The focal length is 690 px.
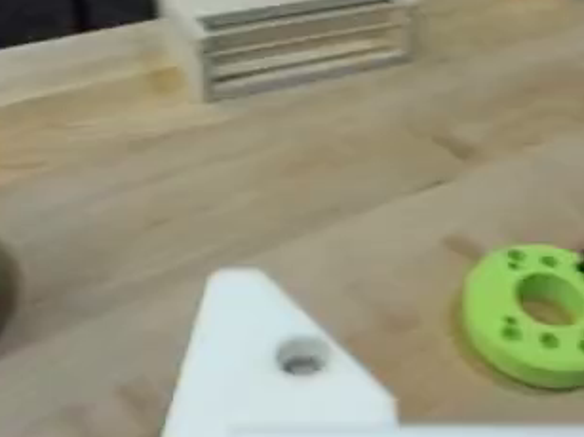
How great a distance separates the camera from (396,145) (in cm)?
49.1

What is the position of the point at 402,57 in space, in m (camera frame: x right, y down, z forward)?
(0.094, -0.137, 0.577)

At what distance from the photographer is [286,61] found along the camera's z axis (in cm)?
55.6

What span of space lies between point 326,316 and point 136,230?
130 millimetres

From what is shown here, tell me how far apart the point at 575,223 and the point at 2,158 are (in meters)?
0.374

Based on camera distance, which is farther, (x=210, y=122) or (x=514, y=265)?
(x=210, y=122)

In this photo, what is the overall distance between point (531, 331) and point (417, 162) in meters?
0.172

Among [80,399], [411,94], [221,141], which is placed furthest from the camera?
[411,94]

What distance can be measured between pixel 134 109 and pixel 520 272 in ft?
1.006

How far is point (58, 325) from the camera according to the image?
37.3 centimetres

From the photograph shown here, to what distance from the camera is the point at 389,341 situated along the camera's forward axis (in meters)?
0.359

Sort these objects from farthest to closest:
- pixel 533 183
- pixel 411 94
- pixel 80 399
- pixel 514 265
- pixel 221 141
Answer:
pixel 411 94 > pixel 221 141 > pixel 533 183 > pixel 514 265 > pixel 80 399

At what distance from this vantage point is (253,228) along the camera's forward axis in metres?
0.427

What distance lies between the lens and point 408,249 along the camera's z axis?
16.12 inches

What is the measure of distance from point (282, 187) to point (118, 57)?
21.6cm

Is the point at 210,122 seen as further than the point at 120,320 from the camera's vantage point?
Yes

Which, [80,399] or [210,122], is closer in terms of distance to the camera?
[80,399]

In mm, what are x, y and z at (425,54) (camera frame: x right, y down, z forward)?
(117, -145, 594)

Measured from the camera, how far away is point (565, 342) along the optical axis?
1.087 ft

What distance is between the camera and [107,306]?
382 mm

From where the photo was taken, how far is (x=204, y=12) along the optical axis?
52.7cm

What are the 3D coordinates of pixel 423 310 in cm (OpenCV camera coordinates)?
(7.2, 5.0, 37.3)

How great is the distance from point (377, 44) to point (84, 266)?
0.310 meters
